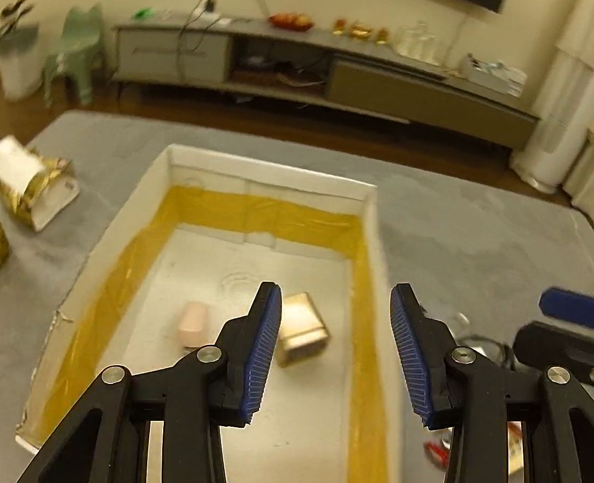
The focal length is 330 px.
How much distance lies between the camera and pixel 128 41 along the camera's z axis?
1245 millimetres

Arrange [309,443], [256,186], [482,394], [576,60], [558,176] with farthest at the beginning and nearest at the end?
[558,176]
[576,60]
[256,186]
[309,443]
[482,394]

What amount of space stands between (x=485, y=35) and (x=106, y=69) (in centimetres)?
225.6

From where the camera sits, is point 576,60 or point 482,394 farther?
point 576,60

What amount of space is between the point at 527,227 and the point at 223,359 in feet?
2.110

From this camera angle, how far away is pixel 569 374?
5.9 cm

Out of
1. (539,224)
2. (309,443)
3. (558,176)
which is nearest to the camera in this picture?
(309,443)

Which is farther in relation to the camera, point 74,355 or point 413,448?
point 413,448

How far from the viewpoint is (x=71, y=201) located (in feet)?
1.309

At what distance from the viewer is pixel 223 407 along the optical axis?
2.82 inches

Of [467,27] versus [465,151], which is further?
[465,151]

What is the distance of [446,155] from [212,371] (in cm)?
182.9

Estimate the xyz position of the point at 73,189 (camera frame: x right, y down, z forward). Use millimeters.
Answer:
(-326, -64, 396)

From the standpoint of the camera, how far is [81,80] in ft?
4.485

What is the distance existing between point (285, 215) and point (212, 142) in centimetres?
27.4

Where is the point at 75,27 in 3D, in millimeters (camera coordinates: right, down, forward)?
(-1329, -1150, 1274)

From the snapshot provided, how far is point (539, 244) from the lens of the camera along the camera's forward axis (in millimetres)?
498

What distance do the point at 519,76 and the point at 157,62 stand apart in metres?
2.002

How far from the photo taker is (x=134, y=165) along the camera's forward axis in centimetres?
47.6

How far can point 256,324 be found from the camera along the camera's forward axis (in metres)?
0.098

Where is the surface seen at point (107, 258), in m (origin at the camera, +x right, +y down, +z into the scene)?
(-0.152, 0.017, 0.234)

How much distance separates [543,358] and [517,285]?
0.404 meters

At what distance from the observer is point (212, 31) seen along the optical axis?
3.980 ft
